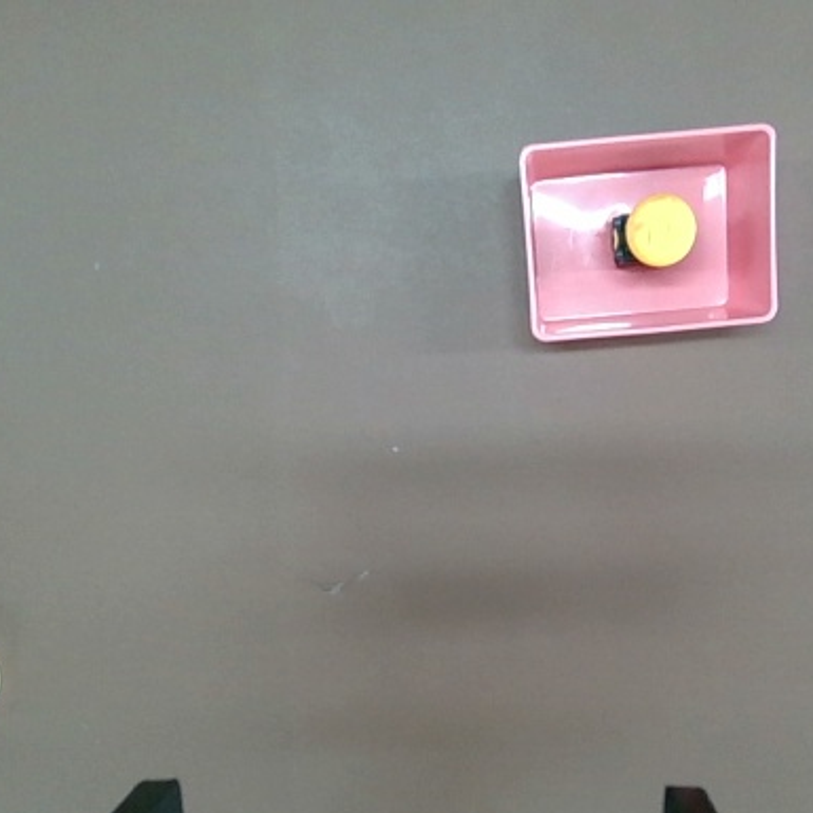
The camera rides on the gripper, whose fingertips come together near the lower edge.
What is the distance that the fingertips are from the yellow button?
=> 37.7 cm
